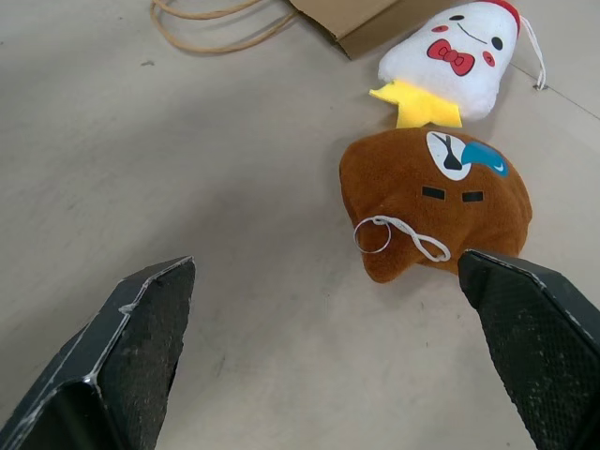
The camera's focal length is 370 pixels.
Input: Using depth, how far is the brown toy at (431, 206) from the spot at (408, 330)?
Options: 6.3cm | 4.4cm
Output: 6.3cm
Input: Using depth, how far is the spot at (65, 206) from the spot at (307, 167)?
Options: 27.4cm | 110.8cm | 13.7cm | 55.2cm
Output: 13.7cm
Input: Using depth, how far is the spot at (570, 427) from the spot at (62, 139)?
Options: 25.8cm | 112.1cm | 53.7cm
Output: 25.8cm
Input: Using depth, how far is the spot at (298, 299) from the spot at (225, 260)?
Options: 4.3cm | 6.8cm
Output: 4.3cm
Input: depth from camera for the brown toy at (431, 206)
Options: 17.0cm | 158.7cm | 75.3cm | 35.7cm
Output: 17.0cm
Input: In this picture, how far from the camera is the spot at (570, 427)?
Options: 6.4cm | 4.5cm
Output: 6.4cm
